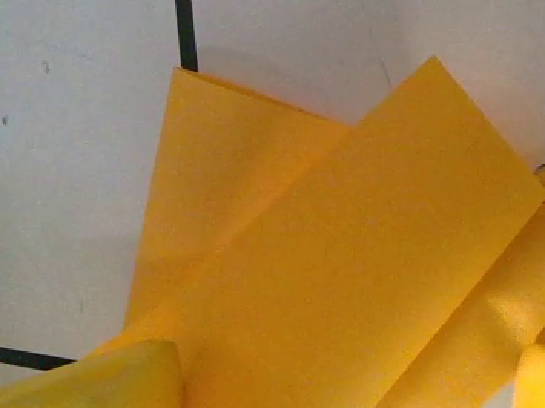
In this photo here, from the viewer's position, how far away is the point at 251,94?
105 millimetres

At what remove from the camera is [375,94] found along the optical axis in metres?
0.09

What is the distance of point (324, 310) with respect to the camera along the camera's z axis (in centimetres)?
8.8

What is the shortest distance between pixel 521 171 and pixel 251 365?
0.05 m

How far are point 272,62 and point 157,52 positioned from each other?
2.6cm

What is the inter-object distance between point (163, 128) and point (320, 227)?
0.142ft

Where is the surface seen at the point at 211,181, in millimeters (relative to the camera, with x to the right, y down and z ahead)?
(-11, -4, 113)

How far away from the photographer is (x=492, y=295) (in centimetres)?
8.4

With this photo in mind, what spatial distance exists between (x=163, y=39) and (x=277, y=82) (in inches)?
1.04

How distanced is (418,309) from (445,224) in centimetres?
1.2

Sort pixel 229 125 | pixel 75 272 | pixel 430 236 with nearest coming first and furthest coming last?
pixel 430 236 → pixel 229 125 → pixel 75 272

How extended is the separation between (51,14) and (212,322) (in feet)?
0.25

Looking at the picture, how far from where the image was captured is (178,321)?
0.10 metres

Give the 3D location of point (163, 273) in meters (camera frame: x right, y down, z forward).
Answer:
(-0.021, 0.013, 0.123)

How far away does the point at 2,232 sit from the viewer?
152 millimetres

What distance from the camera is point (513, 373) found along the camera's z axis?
0.09 metres

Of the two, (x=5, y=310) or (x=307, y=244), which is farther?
(x=5, y=310)

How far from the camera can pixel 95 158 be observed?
13.0cm

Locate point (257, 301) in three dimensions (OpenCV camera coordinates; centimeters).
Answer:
(-0.2, 1.5, 9.5)

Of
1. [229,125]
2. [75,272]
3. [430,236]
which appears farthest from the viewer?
[75,272]

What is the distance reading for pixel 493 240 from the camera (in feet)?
0.25

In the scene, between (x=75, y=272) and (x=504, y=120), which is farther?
(x=75, y=272)

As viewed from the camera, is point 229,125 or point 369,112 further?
point 229,125
